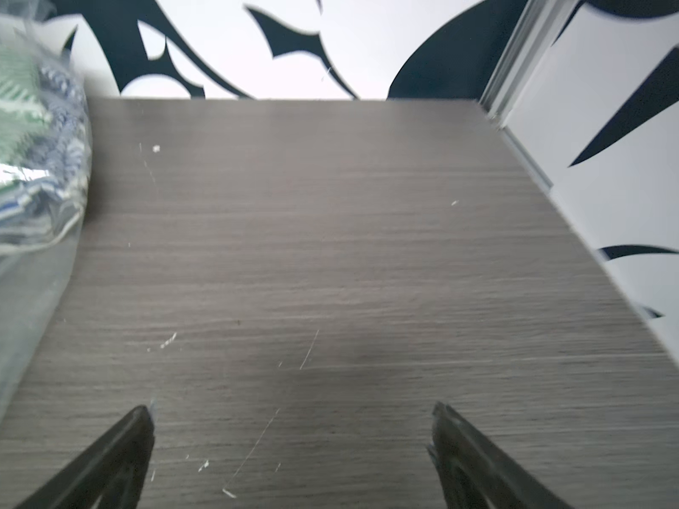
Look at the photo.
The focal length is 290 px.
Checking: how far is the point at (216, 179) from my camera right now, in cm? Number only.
26.3
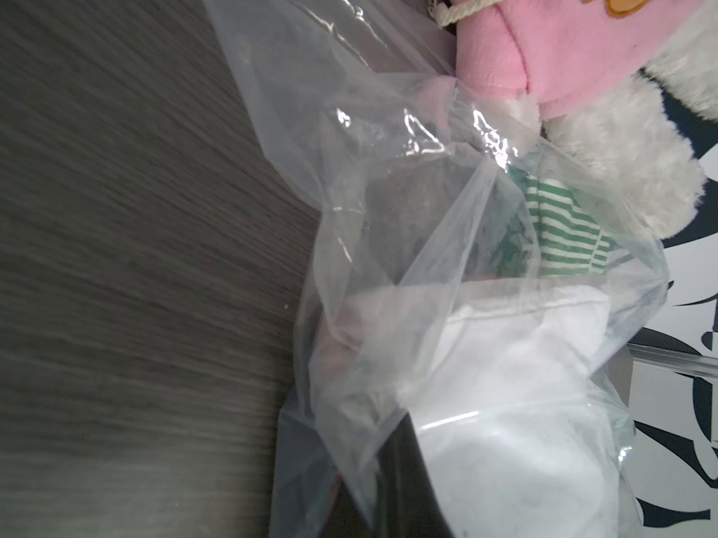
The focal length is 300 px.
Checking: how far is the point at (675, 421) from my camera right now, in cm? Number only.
63.5
